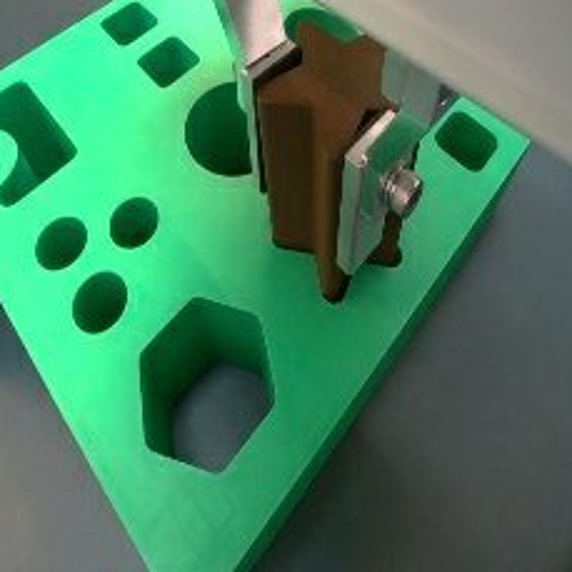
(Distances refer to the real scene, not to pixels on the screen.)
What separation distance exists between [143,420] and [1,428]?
10.0cm

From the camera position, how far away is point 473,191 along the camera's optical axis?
0.607ft

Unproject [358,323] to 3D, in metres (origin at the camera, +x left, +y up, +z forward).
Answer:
(-0.029, -0.011, 0.156)

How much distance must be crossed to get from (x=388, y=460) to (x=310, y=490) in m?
0.038

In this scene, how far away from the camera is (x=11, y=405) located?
19.3cm

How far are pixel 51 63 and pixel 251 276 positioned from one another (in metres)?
0.158

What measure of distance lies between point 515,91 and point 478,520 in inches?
6.22

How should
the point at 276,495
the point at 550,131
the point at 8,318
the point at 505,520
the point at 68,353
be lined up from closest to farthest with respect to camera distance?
the point at 550,131 < the point at 276,495 < the point at 68,353 < the point at 505,520 < the point at 8,318

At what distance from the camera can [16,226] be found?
0.175m

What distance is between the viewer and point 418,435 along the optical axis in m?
0.188

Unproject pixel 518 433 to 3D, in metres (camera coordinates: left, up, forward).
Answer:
(-0.115, -0.055, 0.189)

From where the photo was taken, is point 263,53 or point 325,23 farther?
point 325,23

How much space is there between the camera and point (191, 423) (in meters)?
0.190

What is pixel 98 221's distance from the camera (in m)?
0.176

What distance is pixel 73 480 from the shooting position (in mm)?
179

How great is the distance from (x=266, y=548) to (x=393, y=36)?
15.5 cm

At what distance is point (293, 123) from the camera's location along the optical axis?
0.130 metres

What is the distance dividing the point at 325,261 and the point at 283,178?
0.028 m

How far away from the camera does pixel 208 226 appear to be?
17.5 centimetres

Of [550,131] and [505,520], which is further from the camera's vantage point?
[505,520]

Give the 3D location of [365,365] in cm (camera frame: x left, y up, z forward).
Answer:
(-3.1, -2.3, 14.8)

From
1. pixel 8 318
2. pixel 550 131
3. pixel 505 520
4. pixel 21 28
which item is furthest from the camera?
pixel 21 28

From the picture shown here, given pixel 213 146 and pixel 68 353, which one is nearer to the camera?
pixel 68 353
